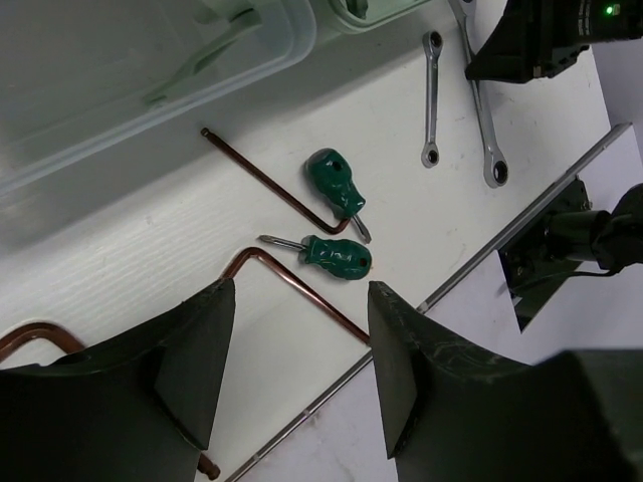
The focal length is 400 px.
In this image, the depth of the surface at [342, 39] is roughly 0.349 m.
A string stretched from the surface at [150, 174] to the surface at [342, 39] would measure 0.207 m.
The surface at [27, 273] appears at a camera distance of 0.242 m.
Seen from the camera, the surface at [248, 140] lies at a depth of 0.310 m.
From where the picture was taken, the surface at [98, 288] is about 0.261 m away.
